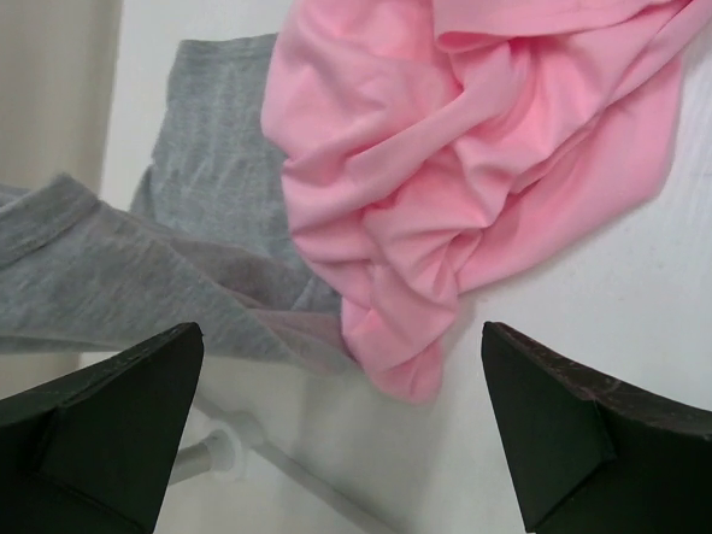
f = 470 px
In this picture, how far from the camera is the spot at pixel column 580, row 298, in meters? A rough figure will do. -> 0.26 m
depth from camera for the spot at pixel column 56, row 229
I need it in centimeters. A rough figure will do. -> 15 cm
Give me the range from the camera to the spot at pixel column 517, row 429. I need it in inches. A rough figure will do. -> 5 in
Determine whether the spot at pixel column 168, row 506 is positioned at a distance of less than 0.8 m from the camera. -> yes
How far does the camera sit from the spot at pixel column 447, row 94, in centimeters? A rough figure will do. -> 27 cm
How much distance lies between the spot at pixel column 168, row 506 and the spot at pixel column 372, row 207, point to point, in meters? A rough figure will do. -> 0.43 m
